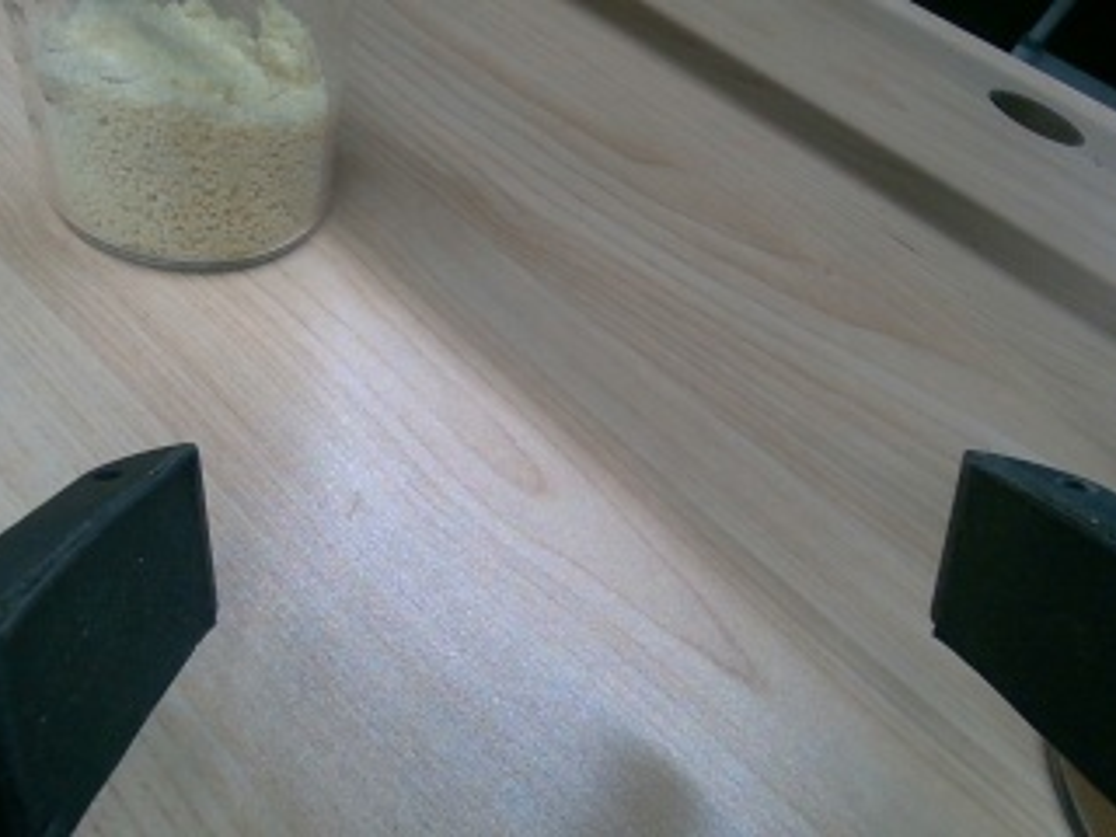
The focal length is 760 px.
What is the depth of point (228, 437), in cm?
13.1
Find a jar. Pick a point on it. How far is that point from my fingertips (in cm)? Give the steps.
Where the fingertips would meet: pixel (564, 462), depth: about 11.2 cm
Jar: pixel (179, 88), depth: about 12.7 cm
Forward = object depth - fingertip depth = 12.7 - 11.2 = 1.5 cm
Right of the fingertips: about -6.4 cm
Down from the fingertips: about -6.2 cm
Total distance = sqrt(forward^2 + right^2 + down^2) = sqrt(1.5^2 + (-6.4)^2 + (-6.2)^2) = 9.0 cm
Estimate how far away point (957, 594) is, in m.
0.087
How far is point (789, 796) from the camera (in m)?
0.116
